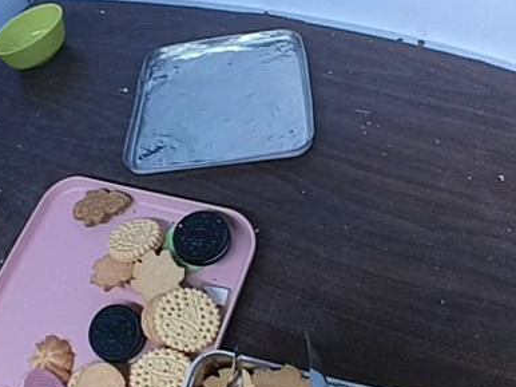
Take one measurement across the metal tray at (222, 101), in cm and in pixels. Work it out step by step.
Real size: about 18.8 cm
Opposite edges: (134, 112), (309, 90)
Apparent size = sqrt((309 - 134)^2 + (112 - 90)^2) = 176 px
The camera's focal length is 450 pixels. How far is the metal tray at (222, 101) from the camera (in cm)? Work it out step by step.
Depth = focal length * real size / apparent size = 450 * 18.8 / 176 = 48.1 cm
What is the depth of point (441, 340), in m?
0.30
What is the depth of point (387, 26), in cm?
52.4
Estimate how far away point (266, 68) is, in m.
0.48
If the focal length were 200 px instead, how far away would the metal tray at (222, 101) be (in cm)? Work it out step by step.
Depth = focal length * real size / apparent size = 200 * 18.8 / 176 = 21.4 cm
